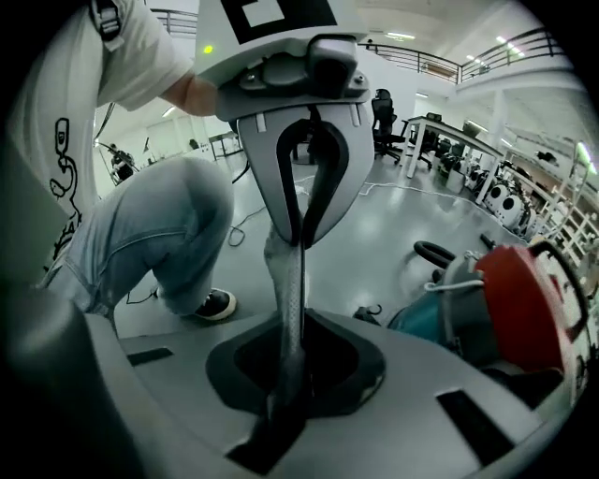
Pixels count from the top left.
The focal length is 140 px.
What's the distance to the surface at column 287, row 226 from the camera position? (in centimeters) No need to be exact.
It's about 11 cm away.
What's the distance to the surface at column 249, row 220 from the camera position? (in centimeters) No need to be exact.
It's about 84 cm away.
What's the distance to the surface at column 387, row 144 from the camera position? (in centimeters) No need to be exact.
It's about 200 cm away.
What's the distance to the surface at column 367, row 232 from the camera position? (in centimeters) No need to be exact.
It's about 71 cm away.
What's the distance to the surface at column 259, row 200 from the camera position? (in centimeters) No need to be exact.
It's about 101 cm away.
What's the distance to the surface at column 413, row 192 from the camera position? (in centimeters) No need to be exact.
It's about 109 cm away.
